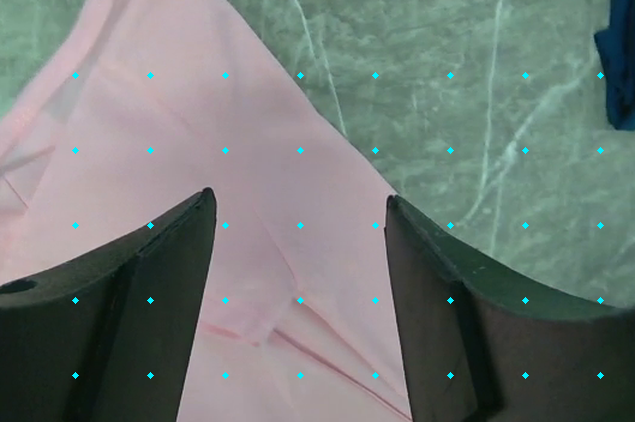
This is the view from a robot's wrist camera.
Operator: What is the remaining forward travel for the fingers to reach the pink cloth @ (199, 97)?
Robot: 5.2 inches
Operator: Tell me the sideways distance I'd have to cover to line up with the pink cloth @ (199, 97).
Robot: Left: 2.8 inches
